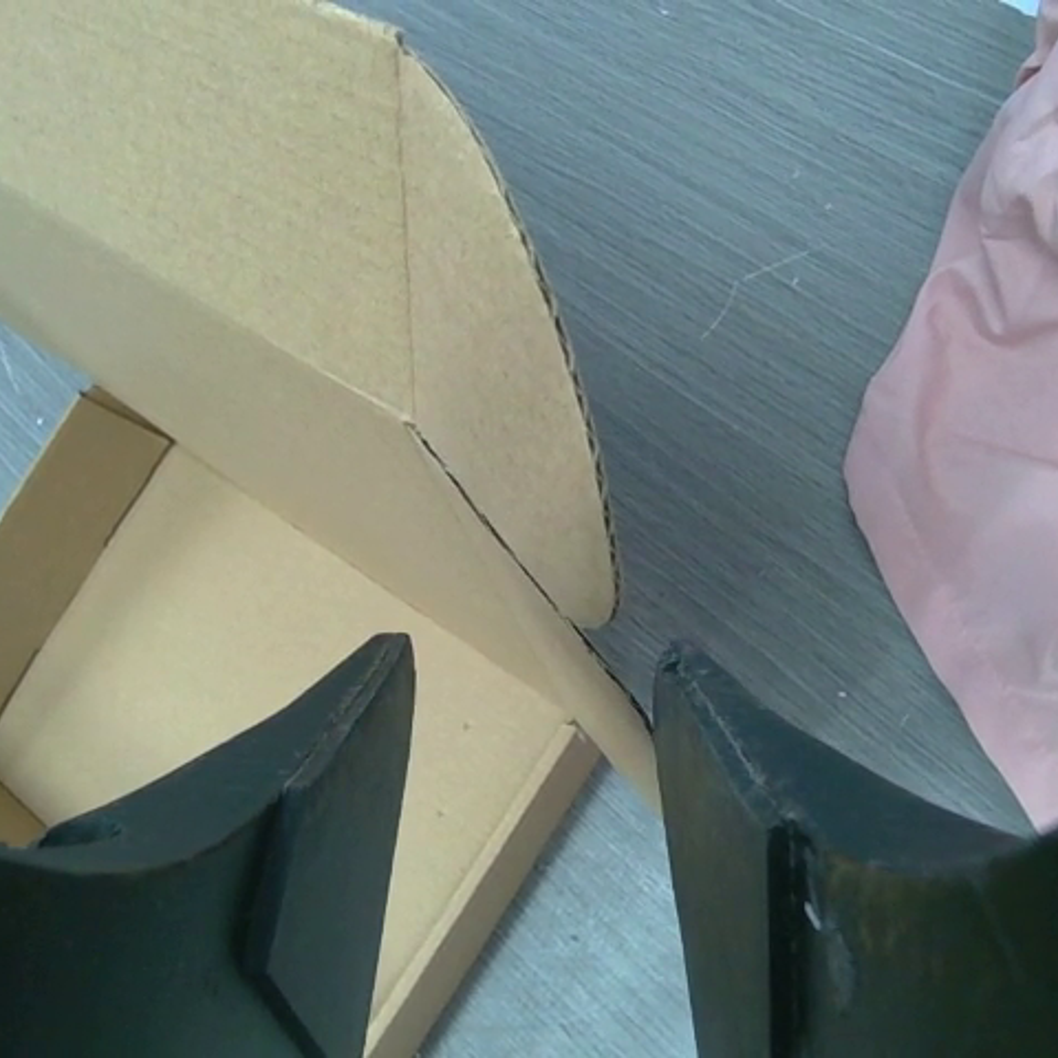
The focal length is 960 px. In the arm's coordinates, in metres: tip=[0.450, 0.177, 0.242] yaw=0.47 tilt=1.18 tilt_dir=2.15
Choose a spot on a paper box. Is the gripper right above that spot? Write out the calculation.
Paper box: pixel (190, 177)
Going straight down, the gripper lands at: (687, 756)
Error right in the picture ≈ -0.039 m
Error up in the picture ≈ 0.066 m
Picture right, in the arm's axes = (cos(yaw), sin(yaw)) = (cos(0.47), sin(0.47)) = (0.892, 0.453)
Picture up, in the arm's axes = (-sin(yaw), cos(yaw)) = (-0.453, 0.892)
Move = error right · picture right + error up · picture up = -0.039 · (0.892, 0.453) + 0.066 · (-0.453, 0.892) = (-0.065, 0.041) m
Target = tip + move = (0.450, 0.177) + (-0.065, 0.041) = (0.385, 0.218) m
Length of the move = √((-0.065)² + 0.041²) = 0.077 m
Lined up (within 0.02 m)? 0.077 ≥ 0.02, so no
